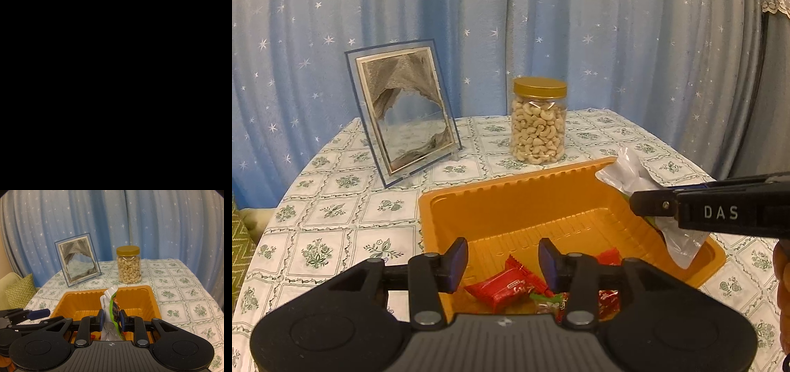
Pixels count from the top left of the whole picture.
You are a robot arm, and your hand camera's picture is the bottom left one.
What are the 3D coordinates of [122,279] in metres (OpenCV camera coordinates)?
(0.046, -0.031, 0.427)

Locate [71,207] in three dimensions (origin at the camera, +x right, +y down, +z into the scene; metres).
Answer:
(-0.273, -0.549, 0.533)

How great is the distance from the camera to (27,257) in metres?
0.827

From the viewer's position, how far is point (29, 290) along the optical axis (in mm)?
732

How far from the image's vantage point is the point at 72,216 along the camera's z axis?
0.570 meters

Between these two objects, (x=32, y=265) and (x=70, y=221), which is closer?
(x=70, y=221)

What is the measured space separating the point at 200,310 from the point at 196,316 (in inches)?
1.20

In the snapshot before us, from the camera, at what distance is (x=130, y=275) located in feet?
1.314

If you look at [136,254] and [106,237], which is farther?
[106,237]

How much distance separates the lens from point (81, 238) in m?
0.434

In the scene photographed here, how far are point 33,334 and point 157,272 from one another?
1.640ft

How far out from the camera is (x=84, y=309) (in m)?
0.330

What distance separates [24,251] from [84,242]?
0.887 meters

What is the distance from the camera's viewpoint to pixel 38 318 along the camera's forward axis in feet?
0.557

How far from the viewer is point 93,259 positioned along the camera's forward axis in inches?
18.78

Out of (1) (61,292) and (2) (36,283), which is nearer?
(1) (61,292)

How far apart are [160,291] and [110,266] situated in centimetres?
33.8
